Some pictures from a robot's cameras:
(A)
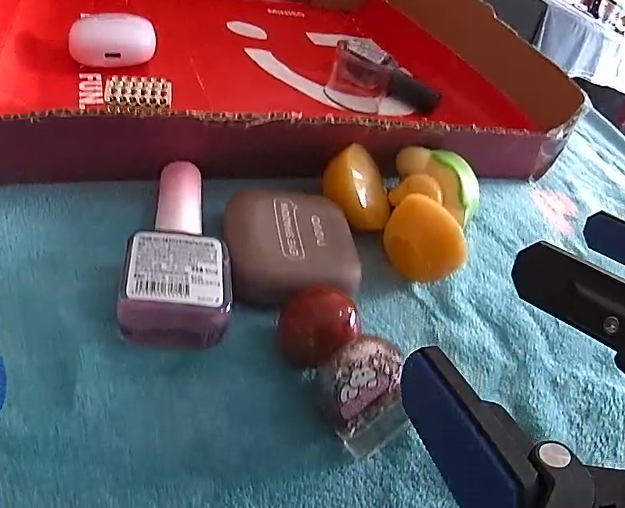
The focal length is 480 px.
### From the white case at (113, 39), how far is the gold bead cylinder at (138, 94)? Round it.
7 cm

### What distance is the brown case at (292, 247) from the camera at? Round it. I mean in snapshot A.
17 cm

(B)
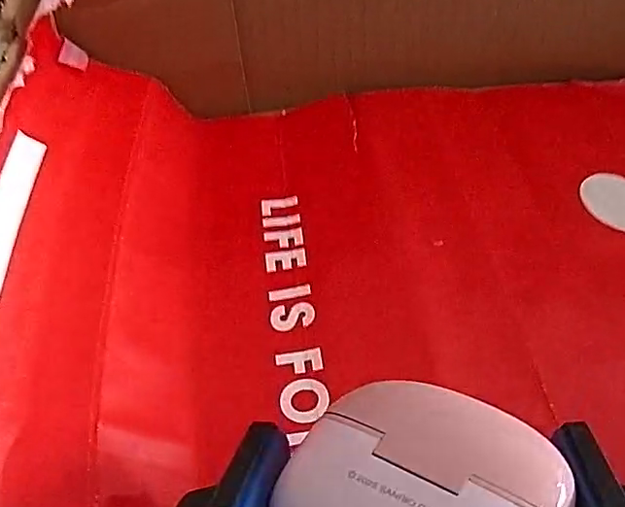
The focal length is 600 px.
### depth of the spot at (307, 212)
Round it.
20 cm

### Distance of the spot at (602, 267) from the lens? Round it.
17 cm

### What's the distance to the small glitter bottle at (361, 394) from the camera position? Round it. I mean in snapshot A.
13 cm

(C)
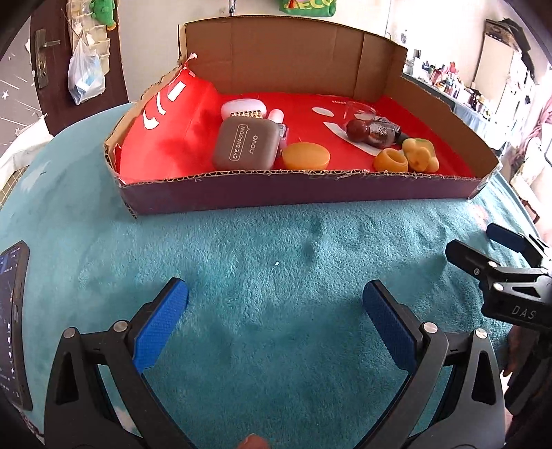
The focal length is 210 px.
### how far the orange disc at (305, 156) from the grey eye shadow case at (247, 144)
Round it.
5 cm

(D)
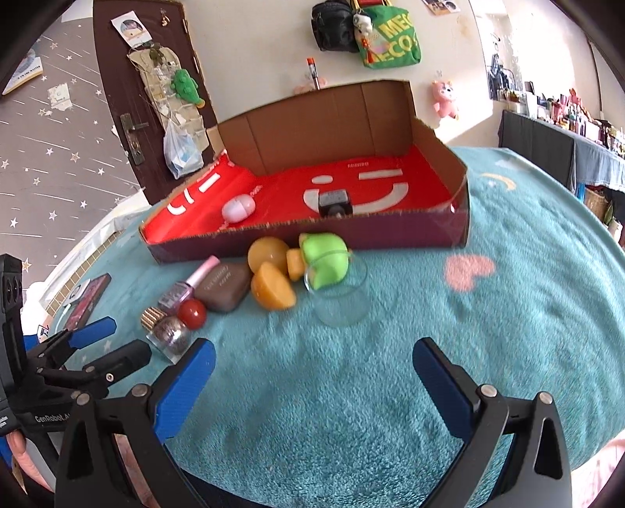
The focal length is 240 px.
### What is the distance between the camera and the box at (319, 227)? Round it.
18 cm

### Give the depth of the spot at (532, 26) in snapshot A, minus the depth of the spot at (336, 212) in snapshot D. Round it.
89 cm

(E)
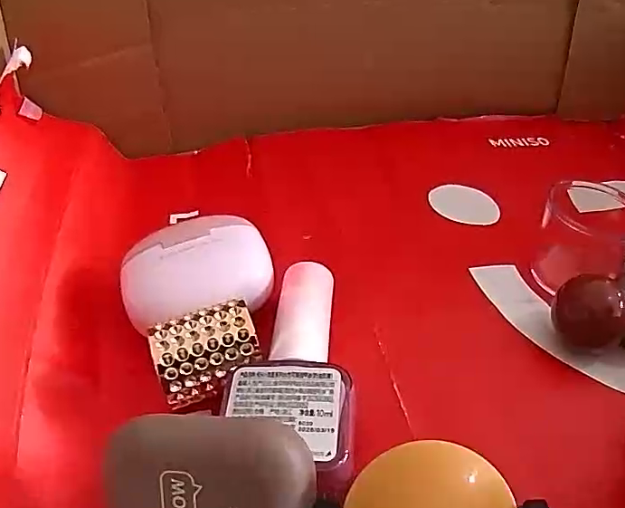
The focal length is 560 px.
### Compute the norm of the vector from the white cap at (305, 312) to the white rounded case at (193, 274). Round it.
4 cm

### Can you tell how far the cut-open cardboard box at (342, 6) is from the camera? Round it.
25 cm

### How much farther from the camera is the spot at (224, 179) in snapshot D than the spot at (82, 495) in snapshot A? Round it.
29 cm

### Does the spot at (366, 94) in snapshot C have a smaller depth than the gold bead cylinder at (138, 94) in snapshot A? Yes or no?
no

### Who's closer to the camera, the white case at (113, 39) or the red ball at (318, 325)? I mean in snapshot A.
the red ball

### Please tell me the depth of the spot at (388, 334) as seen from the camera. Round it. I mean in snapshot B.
16 cm

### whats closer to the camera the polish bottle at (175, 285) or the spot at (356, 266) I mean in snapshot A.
the polish bottle at (175, 285)

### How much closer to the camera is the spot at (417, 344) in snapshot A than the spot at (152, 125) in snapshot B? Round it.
3 cm

